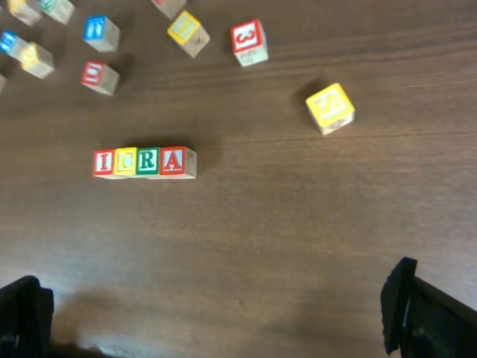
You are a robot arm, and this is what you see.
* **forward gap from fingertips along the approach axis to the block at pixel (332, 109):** 21.3 cm
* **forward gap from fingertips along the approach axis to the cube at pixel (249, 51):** 28.0 cm
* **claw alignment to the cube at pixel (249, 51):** Right: 4.9 cm, up: 5.3 cm
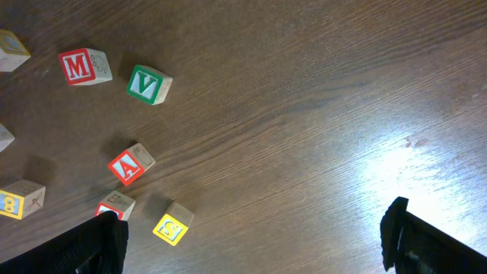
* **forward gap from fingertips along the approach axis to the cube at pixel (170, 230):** 13.5 cm
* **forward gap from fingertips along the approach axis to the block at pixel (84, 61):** 17.2 cm
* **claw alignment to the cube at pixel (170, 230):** Left: 8.1 cm, down: 14.0 cm
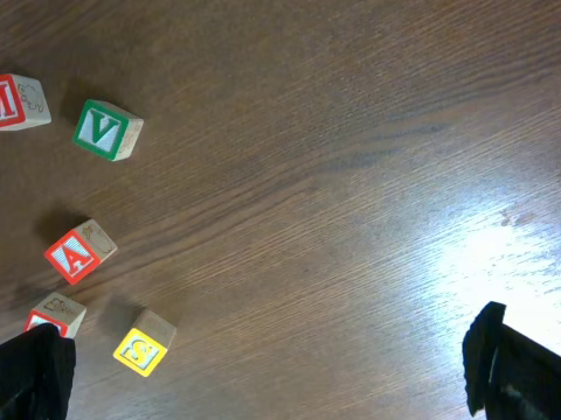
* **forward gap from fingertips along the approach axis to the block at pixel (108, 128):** 16.6 cm
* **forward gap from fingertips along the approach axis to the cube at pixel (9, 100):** 17.1 cm
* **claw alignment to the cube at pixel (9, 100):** Left: 15.2 cm, up: 3.5 cm
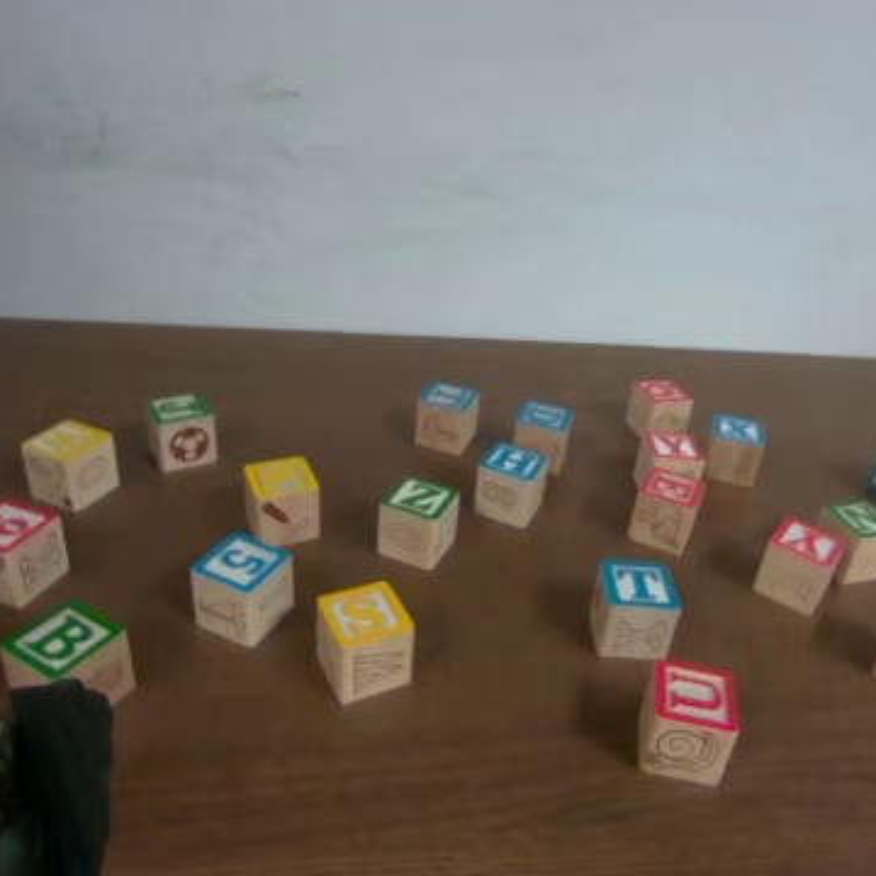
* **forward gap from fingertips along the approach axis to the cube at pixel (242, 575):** 19.3 cm
